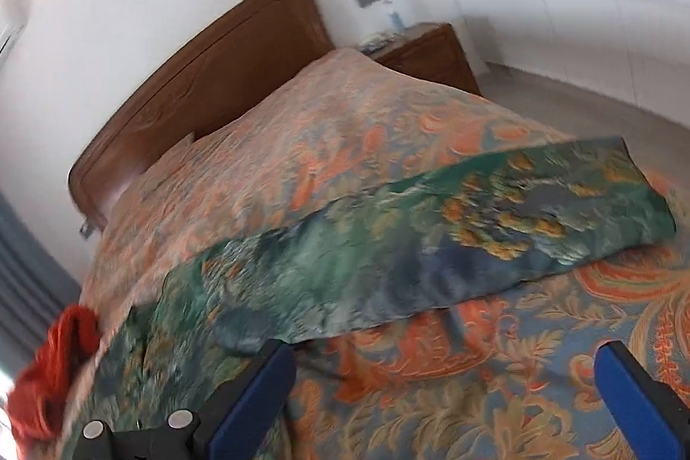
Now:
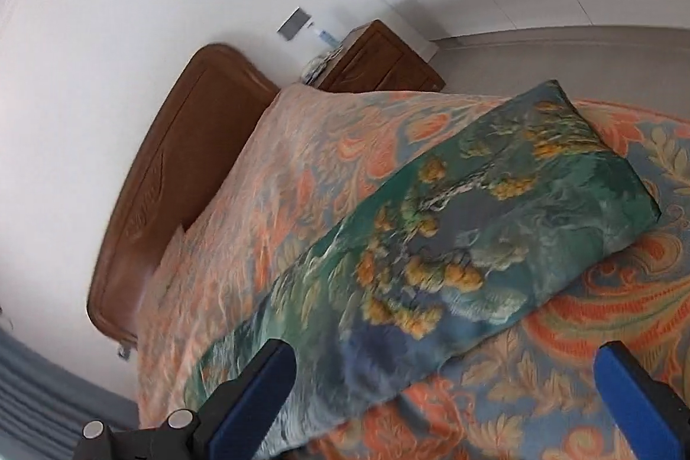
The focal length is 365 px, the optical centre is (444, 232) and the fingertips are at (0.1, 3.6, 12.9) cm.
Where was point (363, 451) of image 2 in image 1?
[392, 355]
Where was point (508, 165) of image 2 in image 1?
[584, 177]
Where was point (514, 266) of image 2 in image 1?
[587, 230]
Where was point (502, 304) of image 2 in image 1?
[571, 251]
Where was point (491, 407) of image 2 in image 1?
[537, 324]
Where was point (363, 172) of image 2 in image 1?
[444, 145]
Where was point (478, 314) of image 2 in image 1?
[554, 254]
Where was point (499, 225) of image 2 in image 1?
[578, 206]
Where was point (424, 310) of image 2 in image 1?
[513, 243]
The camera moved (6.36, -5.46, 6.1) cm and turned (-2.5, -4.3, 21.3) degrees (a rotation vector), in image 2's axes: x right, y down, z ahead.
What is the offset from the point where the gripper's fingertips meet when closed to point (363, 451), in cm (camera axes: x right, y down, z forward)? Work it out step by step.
Match in image 1: (392, 355)
Lens distortion: too large to triangulate
Depth by eye ~ 19.3 cm
Right of the camera ~ -5.0 cm
Down from the camera ~ 13.6 cm
Offset = (right, down, depth) - fingertips = (-5.0, 13.6, 19.3) - (0.1, 3.6, 12.9) = (-5.1, 10.0, 6.4) cm
Would closing now pinch that exact spot? no
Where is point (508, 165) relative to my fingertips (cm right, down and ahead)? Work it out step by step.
Match in image 1: (584, 177)
Lens distortion: too large to triangulate
Depth by eye ~ 17.3 cm
Right of the camera = (x - centre x) * depth / focal length = (508 - 444) * 17.3 / 365 = 3.0 cm
Down from the camera = (y - centre y) * depth / focal length = (165 - 232) * 17.3 / 365 = -3.2 cm
Offset = (right, down, depth) - fingertips = (3.0, -3.2, 17.3) - (0.1, 3.6, 12.9) = (2.9, -6.8, 4.4) cm
Would closing now pinch that exact spot? no
